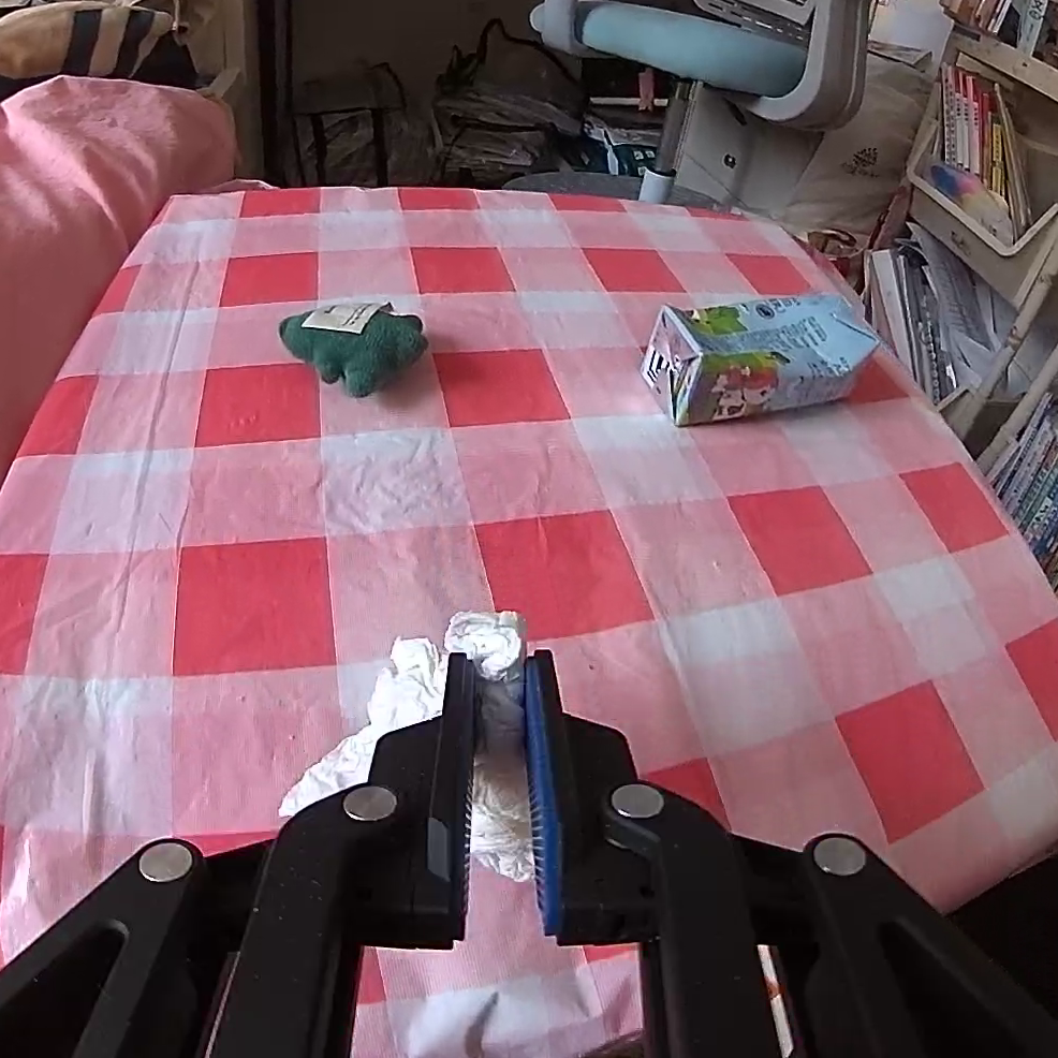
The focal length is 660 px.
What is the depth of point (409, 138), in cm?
126.2
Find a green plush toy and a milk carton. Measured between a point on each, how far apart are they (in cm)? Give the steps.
Green plush toy: at (357, 344), depth ~ 28.5 cm
Milk carton: at (758, 357), depth ~ 28.9 cm
Gap across the image ~ 18.5 cm
Depth gap = 28.9 - 28.5 = 0.4 cm
Total distance = sqrt(gap across the image**2 + depth gap**2) = sqrt(18.5**2 + 0.4**2) = 18.5 cm
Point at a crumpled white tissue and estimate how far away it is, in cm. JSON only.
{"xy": [409, 701], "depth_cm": 13.7}
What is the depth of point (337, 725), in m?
0.19
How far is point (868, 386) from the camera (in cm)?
34.9
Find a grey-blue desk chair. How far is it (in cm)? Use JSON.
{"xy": [731, 23], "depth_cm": 60.8}
